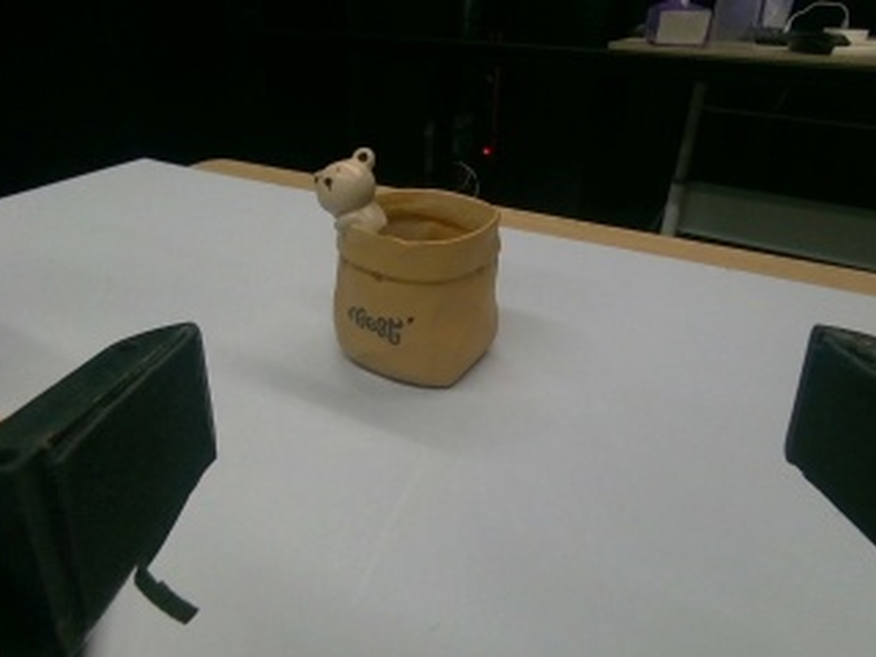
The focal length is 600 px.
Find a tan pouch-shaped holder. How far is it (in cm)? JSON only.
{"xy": [414, 305], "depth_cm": 26.6}
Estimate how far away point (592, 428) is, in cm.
26.6
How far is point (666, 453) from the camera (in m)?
0.253
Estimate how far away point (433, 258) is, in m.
0.255
